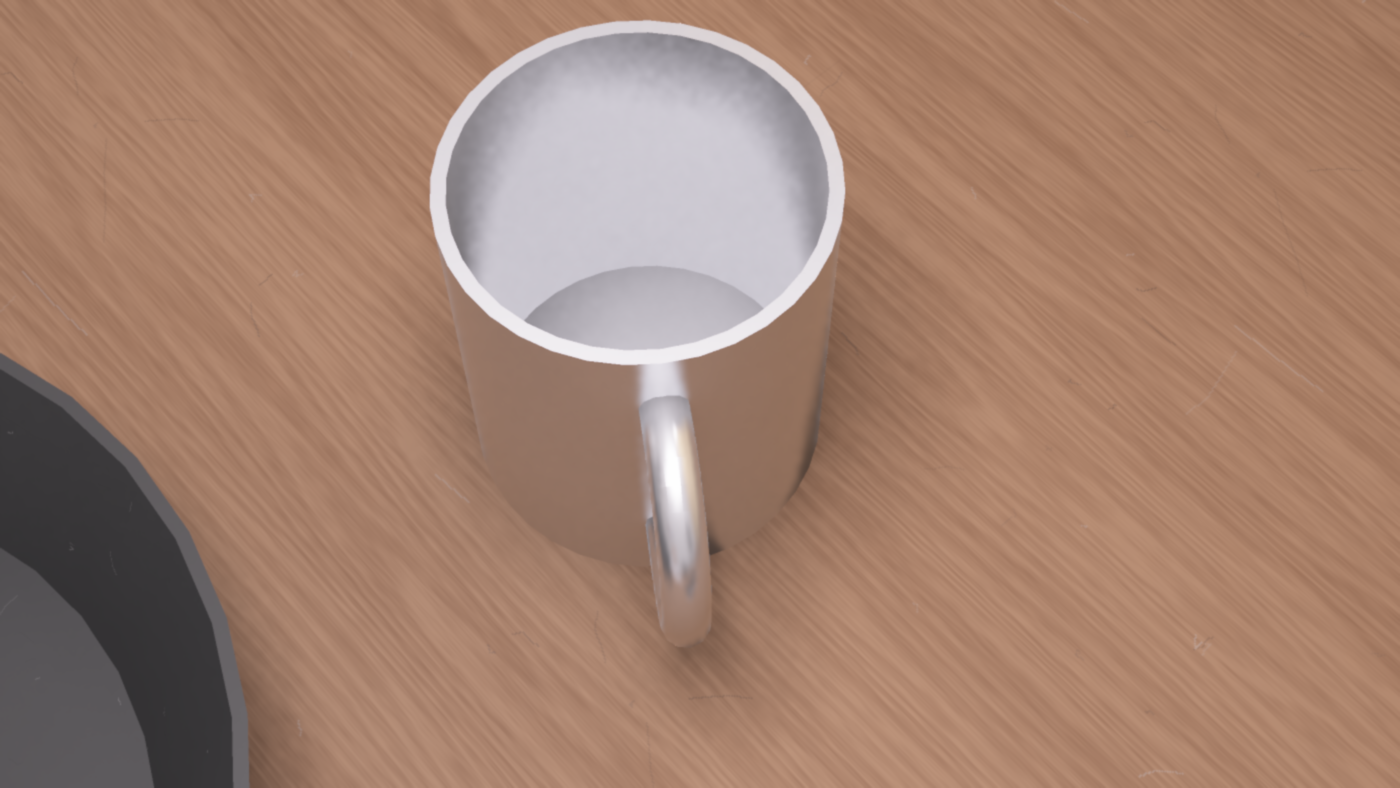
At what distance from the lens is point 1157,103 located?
50.7 centimetres

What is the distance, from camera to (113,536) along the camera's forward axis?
16.37 inches

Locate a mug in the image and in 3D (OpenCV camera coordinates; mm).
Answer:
(642, 250), at (-14, -34, 473)

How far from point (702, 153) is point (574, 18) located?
0.103 meters

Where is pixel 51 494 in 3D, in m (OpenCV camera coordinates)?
(-0.139, 0.022, 0.425)

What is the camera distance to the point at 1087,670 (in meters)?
0.434

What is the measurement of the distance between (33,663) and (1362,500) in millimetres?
298

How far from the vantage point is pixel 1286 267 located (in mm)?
483

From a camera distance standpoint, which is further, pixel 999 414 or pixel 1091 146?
pixel 1091 146

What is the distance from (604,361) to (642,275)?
0.115m

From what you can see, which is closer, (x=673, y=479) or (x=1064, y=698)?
(x=673, y=479)

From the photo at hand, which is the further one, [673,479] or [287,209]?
[287,209]

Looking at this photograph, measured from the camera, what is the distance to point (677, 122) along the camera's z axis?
0.427 m

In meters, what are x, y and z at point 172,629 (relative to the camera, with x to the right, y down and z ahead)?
(-0.107, 0.048, 0.404)

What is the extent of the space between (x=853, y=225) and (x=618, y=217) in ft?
0.210

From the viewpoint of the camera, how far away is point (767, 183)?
0.429 metres

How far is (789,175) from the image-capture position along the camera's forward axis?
16.41 inches

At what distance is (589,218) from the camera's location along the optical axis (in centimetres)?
45.6
